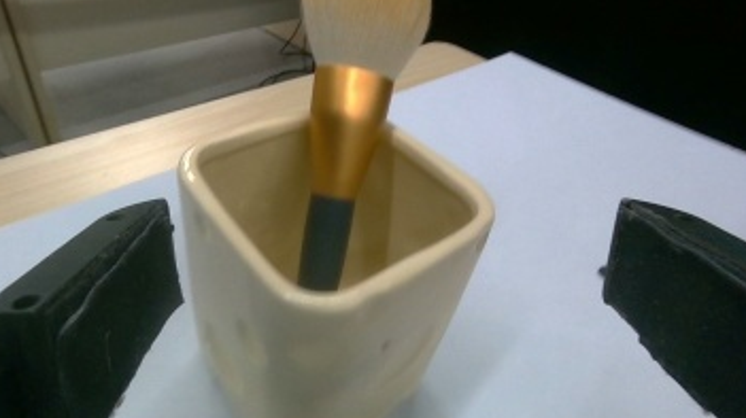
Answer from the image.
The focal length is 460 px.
What's the gold ferrule at pixel (353, 92)'s width (cm)?

2.4cm.

What is the Euclidean distance between the cream square cup at pixel (317, 355) and the gold ferrule at pixel (353, 92) (cm)?

8.7cm.

Roughly how long would you say the gold ferrule at pixel (353, 92) is (cm)?

4.5cm.

Of the gold ferrule at pixel (353, 92) and the cream square cup at pixel (317, 355), which lies nearer to the camera?

The cream square cup.

